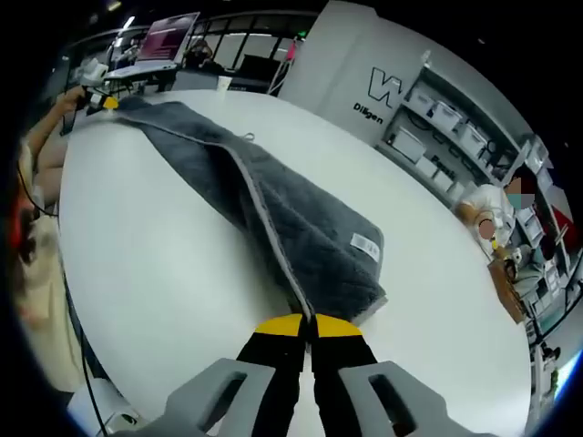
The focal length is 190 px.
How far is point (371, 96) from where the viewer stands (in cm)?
206.9

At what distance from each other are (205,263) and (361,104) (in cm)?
281.0

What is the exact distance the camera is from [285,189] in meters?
0.296

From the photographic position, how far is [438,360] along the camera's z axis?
17.0cm

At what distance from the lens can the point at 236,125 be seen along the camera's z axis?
1.445ft

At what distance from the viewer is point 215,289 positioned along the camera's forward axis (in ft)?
0.496

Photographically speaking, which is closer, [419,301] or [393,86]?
[419,301]

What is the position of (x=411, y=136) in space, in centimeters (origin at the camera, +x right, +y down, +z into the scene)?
(126.2, -103.9, 177.3)

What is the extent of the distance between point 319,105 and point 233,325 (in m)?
2.921

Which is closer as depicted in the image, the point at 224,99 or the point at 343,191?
the point at 343,191

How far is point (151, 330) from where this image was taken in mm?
100

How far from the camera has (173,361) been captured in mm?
92

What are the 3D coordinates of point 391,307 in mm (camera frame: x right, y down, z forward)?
(116, 104, 214)

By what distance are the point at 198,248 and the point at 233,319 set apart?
7.8 cm

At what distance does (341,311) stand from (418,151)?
7.637ft

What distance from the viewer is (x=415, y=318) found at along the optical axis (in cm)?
21.5

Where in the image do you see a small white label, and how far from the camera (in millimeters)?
(365, 243), 276 millimeters

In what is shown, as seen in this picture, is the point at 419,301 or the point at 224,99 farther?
the point at 224,99
